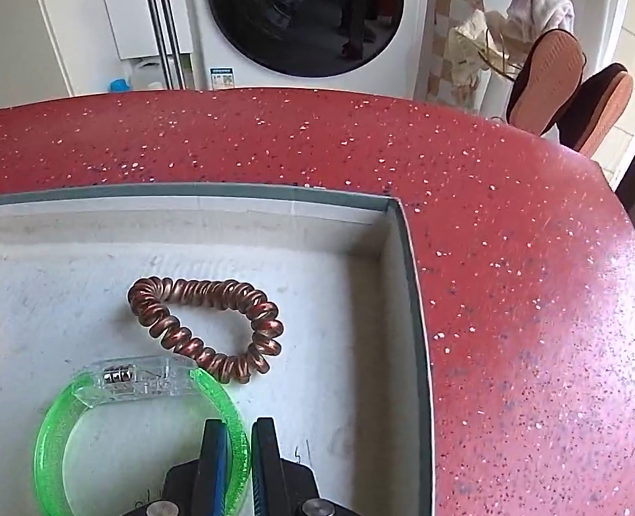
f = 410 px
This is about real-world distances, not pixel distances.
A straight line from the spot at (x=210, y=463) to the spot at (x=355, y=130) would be twenty-three centimetres long.
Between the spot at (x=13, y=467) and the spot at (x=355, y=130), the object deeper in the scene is the spot at (x=355, y=130).
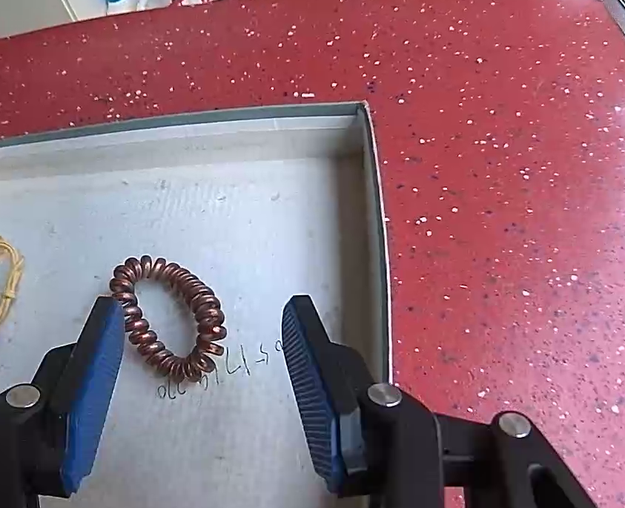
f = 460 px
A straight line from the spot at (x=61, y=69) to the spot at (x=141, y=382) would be twenty-seven centimetres long.
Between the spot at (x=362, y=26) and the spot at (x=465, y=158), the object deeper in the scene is the spot at (x=362, y=26).
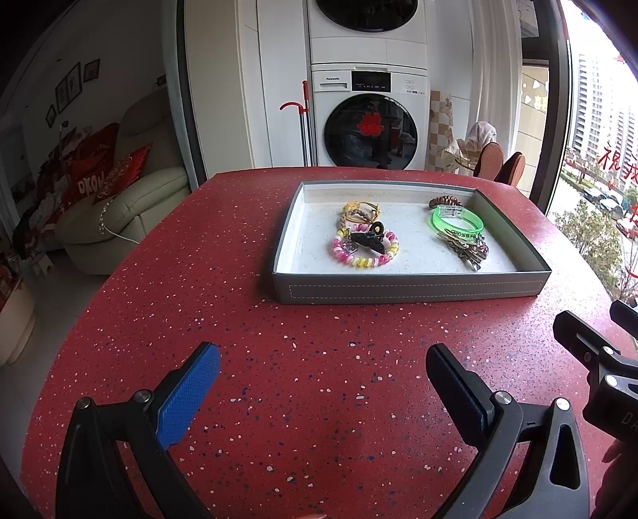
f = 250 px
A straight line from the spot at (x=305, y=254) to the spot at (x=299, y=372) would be fourteen centimetres long.
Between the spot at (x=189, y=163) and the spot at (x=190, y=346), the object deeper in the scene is the spot at (x=189, y=163).
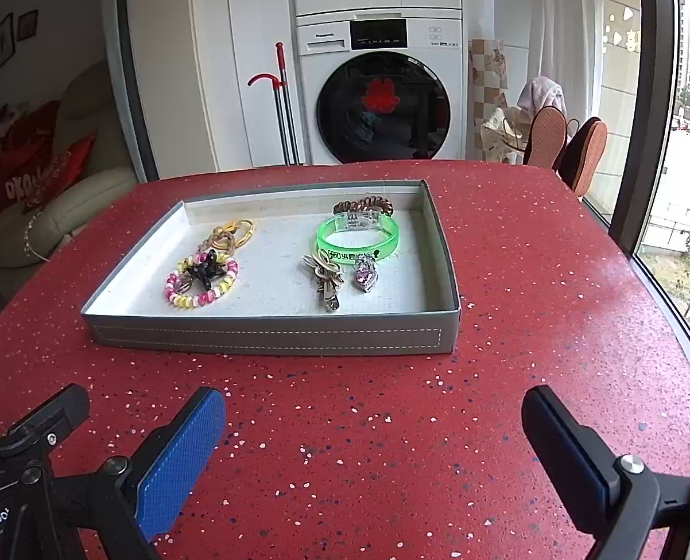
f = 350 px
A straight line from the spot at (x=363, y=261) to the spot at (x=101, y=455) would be twenty-four centimetres long.
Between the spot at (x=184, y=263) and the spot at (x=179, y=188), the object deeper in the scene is the spot at (x=179, y=188).
